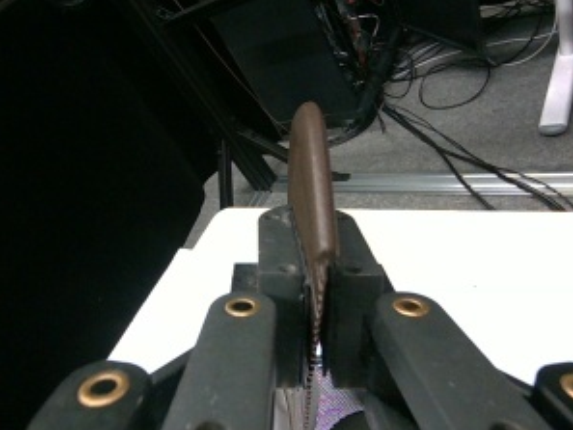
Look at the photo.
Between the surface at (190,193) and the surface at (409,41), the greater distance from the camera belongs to the surface at (409,41).
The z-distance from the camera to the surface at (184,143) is 161.0 cm.
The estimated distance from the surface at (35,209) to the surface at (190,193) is 59.6 cm.
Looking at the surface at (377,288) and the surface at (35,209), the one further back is the surface at (35,209).
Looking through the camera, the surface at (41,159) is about 111.3 cm away.
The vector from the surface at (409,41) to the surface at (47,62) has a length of 154.6 cm.
